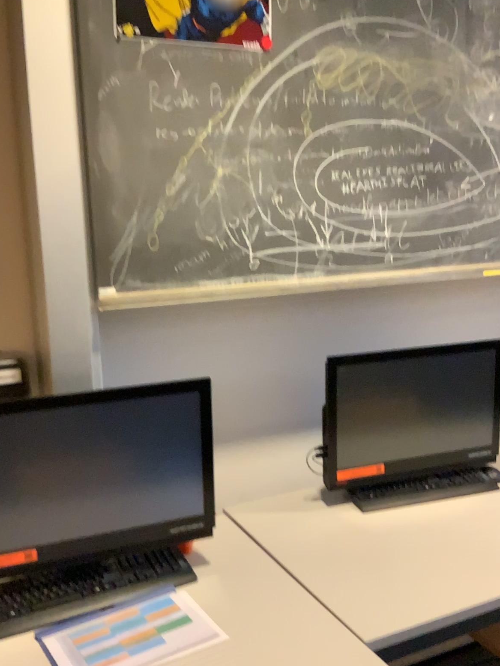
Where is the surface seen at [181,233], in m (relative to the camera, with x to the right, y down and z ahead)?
(-0.18, -0.26, 1.79)

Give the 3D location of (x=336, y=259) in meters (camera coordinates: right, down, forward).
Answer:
(0.25, -0.22, 2.00)

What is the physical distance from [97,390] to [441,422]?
1033mm

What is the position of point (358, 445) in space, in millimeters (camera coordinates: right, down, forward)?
(310, 322, 1987)

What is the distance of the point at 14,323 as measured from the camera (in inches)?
73.3

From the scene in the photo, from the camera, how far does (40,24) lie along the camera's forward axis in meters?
1.56

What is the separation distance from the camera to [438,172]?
2114mm

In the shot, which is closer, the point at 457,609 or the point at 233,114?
the point at 457,609

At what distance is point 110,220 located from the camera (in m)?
1.70

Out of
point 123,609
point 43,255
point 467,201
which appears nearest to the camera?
point 123,609

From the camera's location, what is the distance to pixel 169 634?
140 centimetres

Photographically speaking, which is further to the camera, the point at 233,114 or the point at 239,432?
the point at 239,432

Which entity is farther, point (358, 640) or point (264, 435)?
point (264, 435)

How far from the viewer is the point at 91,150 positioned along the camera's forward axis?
5.45 ft

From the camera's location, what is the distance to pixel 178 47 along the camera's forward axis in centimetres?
171

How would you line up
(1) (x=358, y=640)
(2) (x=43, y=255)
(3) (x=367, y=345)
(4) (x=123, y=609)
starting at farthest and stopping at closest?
1. (3) (x=367, y=345)
2. (2) (x=43, y=255)
3. (4) (x=123, y=609)
4. (1) (x=358, y=640)

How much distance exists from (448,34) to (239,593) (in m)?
1.68

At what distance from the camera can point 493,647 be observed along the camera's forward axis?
1.83m

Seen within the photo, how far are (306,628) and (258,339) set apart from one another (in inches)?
38.7

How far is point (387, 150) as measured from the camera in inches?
79.5

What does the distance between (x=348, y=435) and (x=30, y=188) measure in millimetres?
1081

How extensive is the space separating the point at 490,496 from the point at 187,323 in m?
1.02

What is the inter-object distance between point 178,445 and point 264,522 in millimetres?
443
